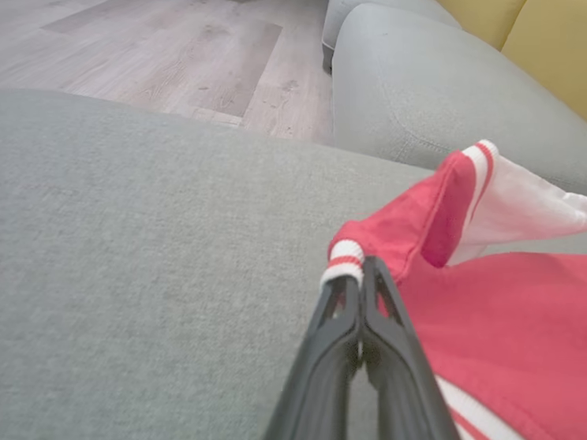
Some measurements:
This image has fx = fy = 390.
Prompt: How far back from the lens is the spot at (272,117)? Give it in millimeters.
Response: 1263 mm

Prompt: How far away does the spot at (87,318) sit from the point where this was shot? Give it in millimeters.
Response: 184 mm

Prompt: Calculate the distance from the spot at (203,415) to the spot at (310,127). Give it in millimeters.
Response: 1181 mm

